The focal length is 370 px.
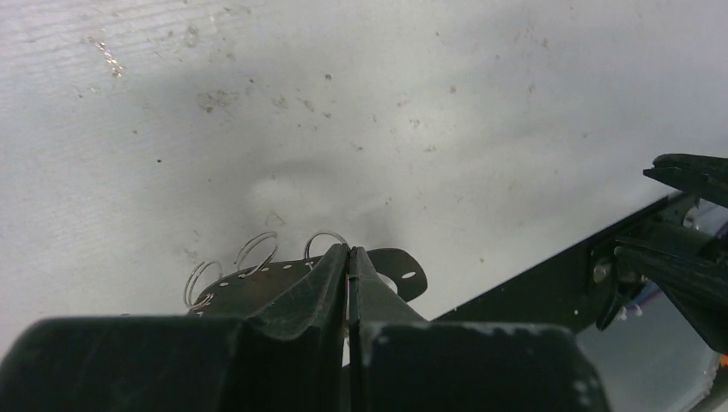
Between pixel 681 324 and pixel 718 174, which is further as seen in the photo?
pixel 681 324

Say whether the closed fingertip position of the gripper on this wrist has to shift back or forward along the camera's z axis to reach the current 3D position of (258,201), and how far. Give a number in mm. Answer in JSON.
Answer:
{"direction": "forward", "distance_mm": 80}

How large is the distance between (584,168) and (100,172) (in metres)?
0.39

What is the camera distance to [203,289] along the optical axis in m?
0.23

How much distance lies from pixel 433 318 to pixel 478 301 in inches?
1.99

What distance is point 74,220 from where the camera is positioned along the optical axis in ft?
0.63

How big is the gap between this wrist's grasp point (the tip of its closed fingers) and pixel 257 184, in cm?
10.2

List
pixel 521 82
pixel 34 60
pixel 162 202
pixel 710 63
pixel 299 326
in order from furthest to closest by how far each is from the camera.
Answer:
pixel 710 63 → pixel 521 82 → pixel 162 202 → pixel 34 60 → pixel 299 326

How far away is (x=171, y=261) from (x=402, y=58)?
190mm

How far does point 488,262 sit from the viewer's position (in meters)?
0.34

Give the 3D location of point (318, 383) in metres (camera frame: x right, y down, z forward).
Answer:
(-0.008, 0.033, 0.070)

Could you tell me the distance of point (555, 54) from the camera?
0.29m

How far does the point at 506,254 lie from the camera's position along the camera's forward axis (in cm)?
34.8

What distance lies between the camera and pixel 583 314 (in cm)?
44.2

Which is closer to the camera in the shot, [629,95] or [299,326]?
[299,326]

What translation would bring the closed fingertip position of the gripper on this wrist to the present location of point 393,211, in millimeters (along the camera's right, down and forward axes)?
(29, -16, 126)

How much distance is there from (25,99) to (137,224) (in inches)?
2.95

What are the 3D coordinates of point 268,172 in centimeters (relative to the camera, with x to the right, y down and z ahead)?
(-5.7, -2.3, 22.7)

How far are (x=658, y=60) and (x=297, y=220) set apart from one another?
0.37 meters

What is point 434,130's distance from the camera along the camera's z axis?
268 millimetres

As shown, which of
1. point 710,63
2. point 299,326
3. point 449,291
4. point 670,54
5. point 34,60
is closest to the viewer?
point 299,326

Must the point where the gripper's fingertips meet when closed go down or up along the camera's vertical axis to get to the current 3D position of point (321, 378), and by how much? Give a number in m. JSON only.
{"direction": "down", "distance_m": 0.017}

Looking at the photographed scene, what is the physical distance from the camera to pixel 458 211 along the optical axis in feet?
0.99

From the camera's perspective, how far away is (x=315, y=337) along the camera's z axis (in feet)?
0.22

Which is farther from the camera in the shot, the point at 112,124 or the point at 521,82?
the point at 521,82

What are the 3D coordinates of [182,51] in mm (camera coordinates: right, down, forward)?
(-91, -81, 187)

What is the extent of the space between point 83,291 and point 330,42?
0.20m
